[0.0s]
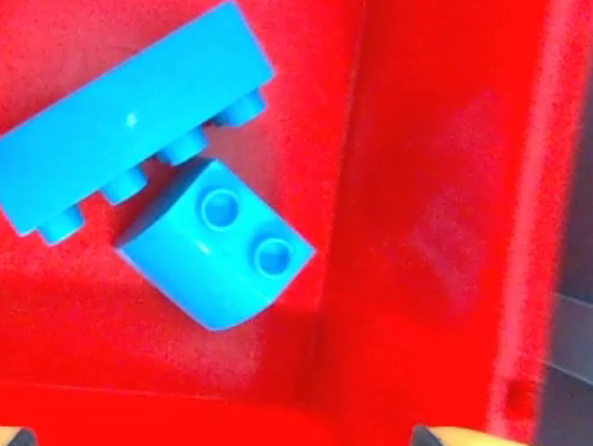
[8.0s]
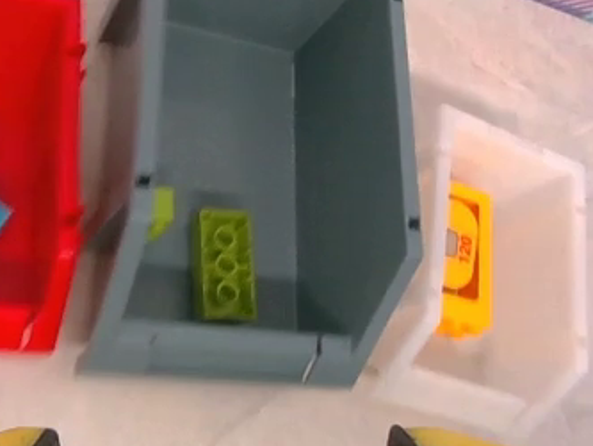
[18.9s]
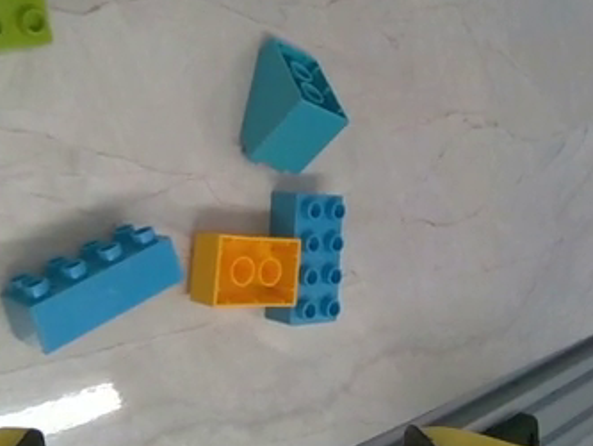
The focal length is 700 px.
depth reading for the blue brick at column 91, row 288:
10.0 in
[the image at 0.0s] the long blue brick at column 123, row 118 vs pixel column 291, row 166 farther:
pixel column 291, row 166
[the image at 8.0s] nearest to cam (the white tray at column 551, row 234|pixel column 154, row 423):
pixel column 154, row 423
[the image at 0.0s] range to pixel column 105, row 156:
5.5 in
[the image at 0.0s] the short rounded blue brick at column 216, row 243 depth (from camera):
6.0 in
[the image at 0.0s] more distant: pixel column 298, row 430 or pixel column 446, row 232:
pixel column 298, row 430
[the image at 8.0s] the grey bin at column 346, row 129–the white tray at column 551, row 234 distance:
6.5 in
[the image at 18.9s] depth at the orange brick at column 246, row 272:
12.5 in
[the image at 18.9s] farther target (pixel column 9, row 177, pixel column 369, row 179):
pixel column 369, row 179
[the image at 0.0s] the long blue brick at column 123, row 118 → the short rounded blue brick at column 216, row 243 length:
1.3 in
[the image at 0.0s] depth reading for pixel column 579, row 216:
6.0 in
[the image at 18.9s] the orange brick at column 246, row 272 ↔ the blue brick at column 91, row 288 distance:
3.3 in
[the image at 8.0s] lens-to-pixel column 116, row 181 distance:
13.2 in
